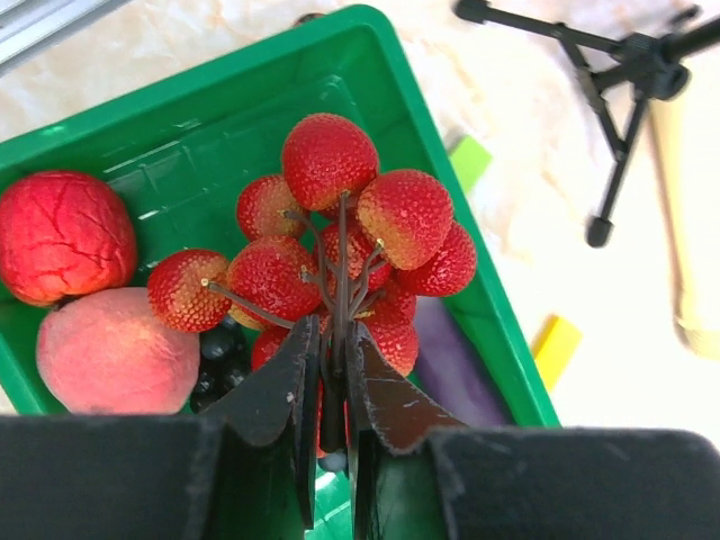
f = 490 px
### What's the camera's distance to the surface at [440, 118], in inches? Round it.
~13 inches

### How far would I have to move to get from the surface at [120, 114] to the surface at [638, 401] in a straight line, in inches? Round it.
~16 inches

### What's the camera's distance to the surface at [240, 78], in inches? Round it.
~9 inches

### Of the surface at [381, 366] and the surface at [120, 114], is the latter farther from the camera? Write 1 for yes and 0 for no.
1

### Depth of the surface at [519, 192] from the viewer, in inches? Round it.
~14 inches

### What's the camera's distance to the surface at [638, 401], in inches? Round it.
~15 inches

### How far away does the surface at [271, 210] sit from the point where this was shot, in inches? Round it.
~8 inches

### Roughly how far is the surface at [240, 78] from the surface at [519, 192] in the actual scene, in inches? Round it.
~8 inches

